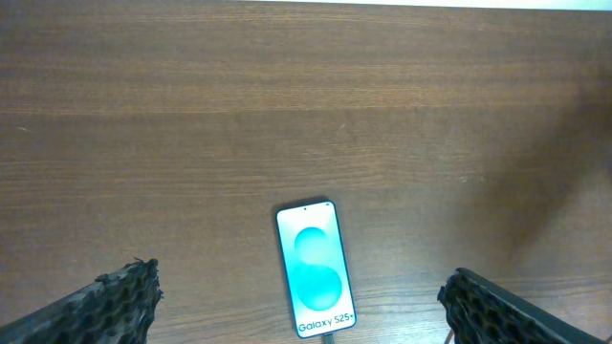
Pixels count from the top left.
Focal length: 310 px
### If the gripper moves 40 cm in the direction it points, is it still short of the phone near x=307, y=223, or not? True or false?
false

